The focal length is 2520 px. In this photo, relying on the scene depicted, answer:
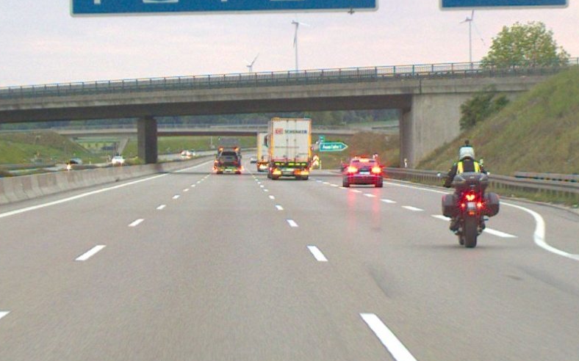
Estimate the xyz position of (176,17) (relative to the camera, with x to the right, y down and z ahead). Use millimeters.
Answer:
(-3351, -4818, 74641)

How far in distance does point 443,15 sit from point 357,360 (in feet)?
186

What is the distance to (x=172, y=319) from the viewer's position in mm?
22923

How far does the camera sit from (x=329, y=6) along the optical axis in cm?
7465

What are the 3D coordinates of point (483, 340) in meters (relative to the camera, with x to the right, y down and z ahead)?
(1.58, 1.30, 20.58)

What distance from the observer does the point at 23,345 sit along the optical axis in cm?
1967

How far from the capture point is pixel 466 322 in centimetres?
2283

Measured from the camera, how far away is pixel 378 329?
21559mm

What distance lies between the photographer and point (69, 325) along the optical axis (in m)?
21.9

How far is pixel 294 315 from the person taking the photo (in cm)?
2324

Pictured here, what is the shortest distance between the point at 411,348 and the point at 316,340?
930 millimetres

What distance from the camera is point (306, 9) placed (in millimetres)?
74413

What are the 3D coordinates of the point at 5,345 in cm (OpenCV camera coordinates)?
(-222, 128, 1965)

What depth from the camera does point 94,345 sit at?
19.8 m
